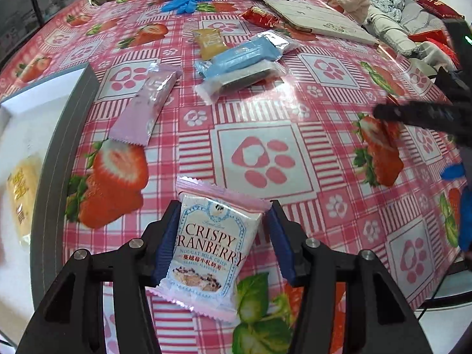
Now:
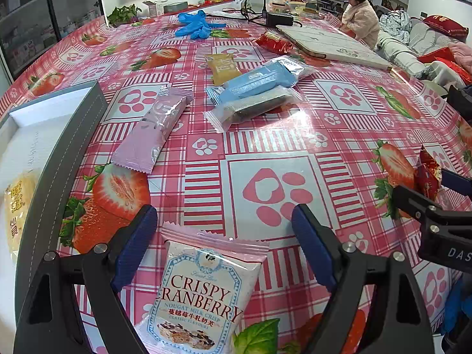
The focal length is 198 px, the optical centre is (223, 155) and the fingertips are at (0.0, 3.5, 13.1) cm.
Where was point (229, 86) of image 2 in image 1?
[216, 60]
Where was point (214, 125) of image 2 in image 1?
[203, 98]
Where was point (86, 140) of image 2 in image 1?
[82, 120]
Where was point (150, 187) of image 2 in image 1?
[147, 158]
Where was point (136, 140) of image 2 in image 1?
[131, 115]
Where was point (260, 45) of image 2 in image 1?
[247, 19]
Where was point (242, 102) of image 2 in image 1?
[229, 76]
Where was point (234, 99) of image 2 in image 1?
[221, 73]
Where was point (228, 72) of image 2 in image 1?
[215, 47]
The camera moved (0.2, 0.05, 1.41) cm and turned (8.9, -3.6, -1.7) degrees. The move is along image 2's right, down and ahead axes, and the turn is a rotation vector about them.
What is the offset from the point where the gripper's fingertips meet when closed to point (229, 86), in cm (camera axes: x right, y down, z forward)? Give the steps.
Same point in image 1: (216, 60)
Lens distortion: small
With the camera's turn undone = (216, 60) rotated by (-8.9, 3.6, 1.7) degrees = (231, 95)
Shift in y = 95 - 86 = 9 px, too small to triangulate
Depth ~ 18.3 cm
Right of the camera ~ 0.5 cm
Down from the camera ~ -6.7 cm
From the fingertips = (right, down, depth) - fingertips = (0.5, -6.7, 18.3) - (0.0, 3.5, 13.1) = (0.5, -10.2, 5.2) cm
Is that point where the fingertips would close? no
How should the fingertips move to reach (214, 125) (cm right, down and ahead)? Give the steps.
Same point in image 1: (203, 98)
Lens distortion: small
With the camera's turn undone = (203, 98) rotated by (-8.9, 3.6, 1.7) degrees = (217, 130)
Shift in y = 130 - 125 = 5 px, too small to triangulate
Depth ~ 15.8 cm
Right of the camera = (x - centre x) * depth / focal length = (214 - 223) * 15.8 / 198 = -0.7 cm
Down from the camera = (y - centre y) * depth / focal length = (125 - 155) * 15.8 / 198 = -2.4 cm
From the fingertips = (right, down, depth) - fingertips = (-0.7, -2.4, 15.8) - (0.0, 3.5, 13.1) = (-0.7, -5.9, 2.7) cm
Is that point where the fingertips would close? no
